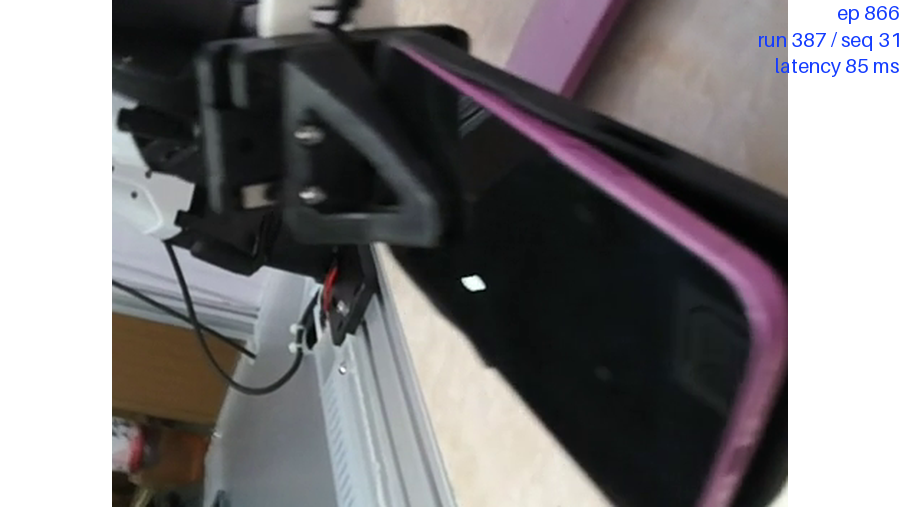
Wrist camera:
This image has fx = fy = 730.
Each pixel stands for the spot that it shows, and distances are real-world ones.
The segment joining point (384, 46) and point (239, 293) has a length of 724 millimetres.
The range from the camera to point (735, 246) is 113 millimetres.
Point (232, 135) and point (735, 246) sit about 176 millimetres from each other.
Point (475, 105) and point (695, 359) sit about 83 millimetres from each other.
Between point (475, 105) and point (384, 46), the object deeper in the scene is point (384, 46).
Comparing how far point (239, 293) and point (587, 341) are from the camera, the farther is point (239, 293).
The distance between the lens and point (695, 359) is 117 millimetres.
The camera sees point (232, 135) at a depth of 238 millimetres.
